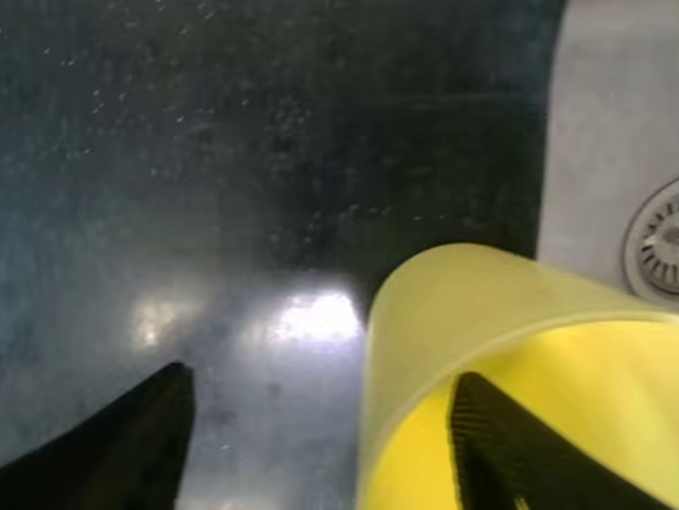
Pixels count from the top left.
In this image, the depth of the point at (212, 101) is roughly 5.7 in.
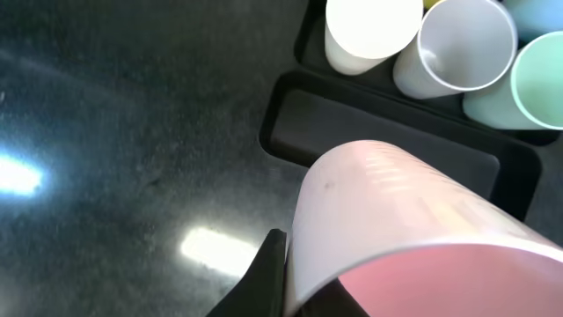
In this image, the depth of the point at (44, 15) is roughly 12.9 in.
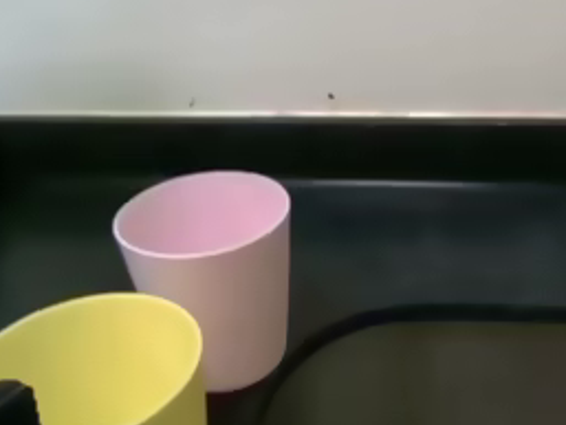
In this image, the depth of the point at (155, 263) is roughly 12.1 in.
